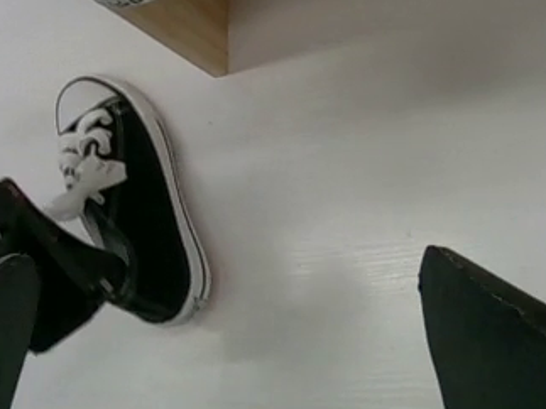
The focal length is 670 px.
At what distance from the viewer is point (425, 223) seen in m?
0.471

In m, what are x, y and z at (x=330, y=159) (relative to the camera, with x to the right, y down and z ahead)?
(0.043, -0.034, 0.509)

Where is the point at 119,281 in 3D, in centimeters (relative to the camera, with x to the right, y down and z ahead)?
(-10.7, 5.3, 46.5)

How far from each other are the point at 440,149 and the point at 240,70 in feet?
0.597

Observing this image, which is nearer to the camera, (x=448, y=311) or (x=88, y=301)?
(x=448, y=311)

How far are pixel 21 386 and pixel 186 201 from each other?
0.233 m

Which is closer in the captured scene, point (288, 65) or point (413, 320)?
point (413, 320)

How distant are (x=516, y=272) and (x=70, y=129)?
0.381m

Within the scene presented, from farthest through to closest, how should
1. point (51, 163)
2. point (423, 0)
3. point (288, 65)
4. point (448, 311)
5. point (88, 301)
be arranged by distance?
point (51, 163)
point (288, 65)
point (423, 0)
point (88, 301)
point (448, 311)

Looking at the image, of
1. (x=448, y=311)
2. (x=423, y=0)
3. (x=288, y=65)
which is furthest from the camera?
(x=288, y=65)

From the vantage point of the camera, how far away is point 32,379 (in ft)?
1.959

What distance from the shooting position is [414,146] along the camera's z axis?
48.3 centimetres

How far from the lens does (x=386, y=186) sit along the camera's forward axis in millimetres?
487

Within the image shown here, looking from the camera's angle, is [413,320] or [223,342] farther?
[223,342]

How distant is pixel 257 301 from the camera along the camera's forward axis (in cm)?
51.6

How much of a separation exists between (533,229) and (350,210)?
12.6 cm

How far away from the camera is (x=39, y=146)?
25.27 inches

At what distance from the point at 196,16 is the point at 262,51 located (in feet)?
0.209

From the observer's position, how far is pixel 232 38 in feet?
1.852

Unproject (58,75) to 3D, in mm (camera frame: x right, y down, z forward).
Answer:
(-212, -128, 646)

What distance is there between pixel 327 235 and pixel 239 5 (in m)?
0.216

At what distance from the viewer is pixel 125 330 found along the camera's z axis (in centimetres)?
56.3

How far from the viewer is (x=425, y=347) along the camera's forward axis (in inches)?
18.01
